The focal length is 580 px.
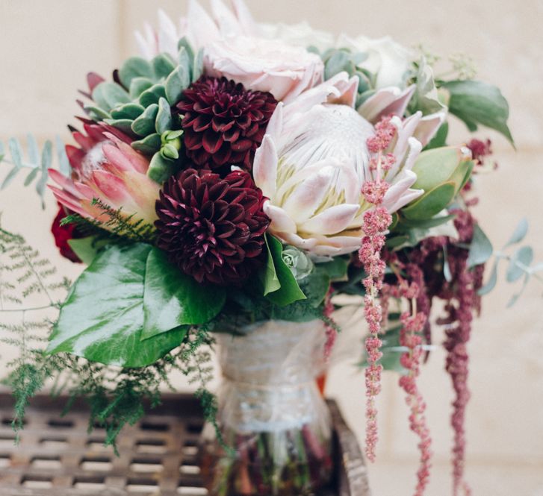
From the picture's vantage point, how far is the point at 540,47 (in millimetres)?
943

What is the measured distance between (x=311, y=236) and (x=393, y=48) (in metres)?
0.21

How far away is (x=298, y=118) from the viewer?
16.5 inches

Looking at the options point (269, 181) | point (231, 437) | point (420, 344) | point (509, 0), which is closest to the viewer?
point (269, 181)

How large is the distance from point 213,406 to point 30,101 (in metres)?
0.72

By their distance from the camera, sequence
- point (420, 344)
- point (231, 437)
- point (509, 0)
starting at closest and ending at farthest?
point (420, 344), point (231, 437), point (509, 0)

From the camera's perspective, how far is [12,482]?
58 centimetres

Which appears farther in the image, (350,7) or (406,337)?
(350,7)

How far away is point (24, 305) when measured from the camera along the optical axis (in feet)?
3.25

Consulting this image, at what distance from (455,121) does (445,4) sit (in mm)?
186

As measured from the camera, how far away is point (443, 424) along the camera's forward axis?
106 cm

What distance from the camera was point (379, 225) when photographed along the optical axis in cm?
39

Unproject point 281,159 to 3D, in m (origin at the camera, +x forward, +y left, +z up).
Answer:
(0.42, -0.01, 0.06)

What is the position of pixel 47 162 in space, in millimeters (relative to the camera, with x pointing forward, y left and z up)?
(527, 202, 77)

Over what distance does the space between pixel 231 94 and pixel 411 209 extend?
165 millimetres

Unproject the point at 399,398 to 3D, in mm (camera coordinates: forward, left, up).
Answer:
(1052, -231, -272)

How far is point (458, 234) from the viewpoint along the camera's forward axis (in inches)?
20.1

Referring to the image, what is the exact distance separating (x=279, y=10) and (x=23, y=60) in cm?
43

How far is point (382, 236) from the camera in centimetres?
39

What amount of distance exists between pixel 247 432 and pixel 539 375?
0.67 metres

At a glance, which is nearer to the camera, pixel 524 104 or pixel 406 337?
pixel 406 337

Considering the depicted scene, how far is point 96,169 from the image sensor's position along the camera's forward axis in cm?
42

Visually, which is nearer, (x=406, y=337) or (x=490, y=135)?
(x=406, y=337)
